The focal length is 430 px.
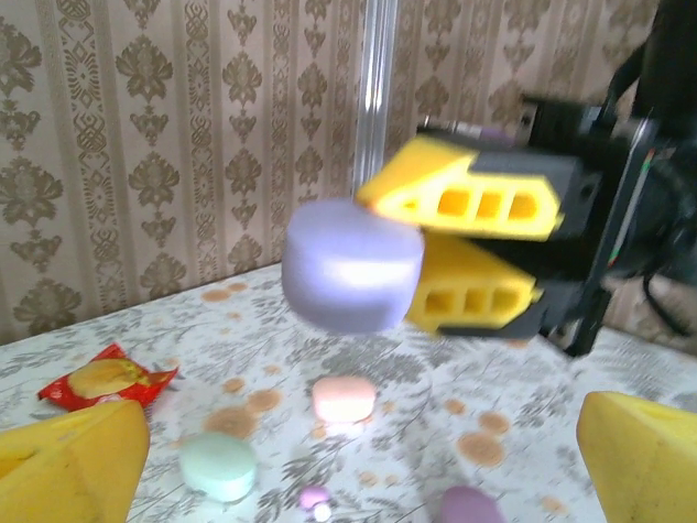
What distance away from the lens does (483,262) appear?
16.4 centimetres

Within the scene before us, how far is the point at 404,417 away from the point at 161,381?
0.231 metres

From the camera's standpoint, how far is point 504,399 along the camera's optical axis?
0.439 m

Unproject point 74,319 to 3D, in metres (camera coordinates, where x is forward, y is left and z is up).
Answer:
(0.531, 0.339, -0.072)

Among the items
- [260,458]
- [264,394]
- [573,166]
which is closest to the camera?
[573,166]

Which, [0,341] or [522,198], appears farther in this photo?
[0,341]

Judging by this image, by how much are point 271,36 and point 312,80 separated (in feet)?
0.340

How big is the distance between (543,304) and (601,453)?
84 mm

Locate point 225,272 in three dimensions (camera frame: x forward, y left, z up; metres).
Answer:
(0.689, 0.197, -0.018)

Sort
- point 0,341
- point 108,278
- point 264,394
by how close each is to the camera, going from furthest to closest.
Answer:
1. point 108,278
2. point 0,341
3. point 264,394

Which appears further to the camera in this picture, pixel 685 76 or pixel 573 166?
pixel 685 76

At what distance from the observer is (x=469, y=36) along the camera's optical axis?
69.1 centimetres

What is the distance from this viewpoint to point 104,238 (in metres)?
0.532

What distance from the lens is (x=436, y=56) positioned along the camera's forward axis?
0.735 m

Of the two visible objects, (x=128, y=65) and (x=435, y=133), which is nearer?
(x=435, y=133)

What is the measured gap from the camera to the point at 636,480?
6.9 cm

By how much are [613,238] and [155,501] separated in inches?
12.99

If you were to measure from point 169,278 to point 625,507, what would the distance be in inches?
24.52

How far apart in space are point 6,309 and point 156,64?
332 millimetres

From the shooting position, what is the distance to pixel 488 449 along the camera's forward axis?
371 mm

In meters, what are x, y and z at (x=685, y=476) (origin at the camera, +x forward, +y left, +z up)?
(0.060, -0.048, -0.031)

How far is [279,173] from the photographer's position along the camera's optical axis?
28.31 inches

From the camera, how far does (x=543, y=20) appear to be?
0.618m
